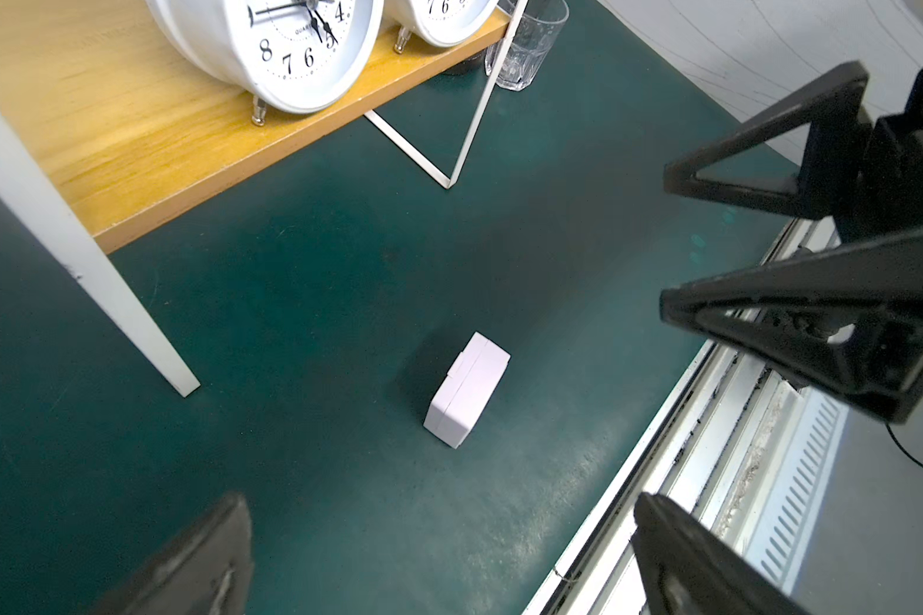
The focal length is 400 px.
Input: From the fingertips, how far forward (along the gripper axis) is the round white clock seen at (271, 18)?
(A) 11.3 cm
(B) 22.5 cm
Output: A
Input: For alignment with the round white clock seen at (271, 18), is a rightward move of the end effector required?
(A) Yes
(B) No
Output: B
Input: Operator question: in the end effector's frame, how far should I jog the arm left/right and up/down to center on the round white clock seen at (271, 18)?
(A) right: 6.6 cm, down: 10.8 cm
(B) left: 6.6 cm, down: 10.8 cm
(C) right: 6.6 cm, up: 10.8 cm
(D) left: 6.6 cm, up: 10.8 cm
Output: D
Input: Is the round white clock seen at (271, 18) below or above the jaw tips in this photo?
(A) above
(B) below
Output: A
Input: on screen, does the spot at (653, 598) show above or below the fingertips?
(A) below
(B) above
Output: A
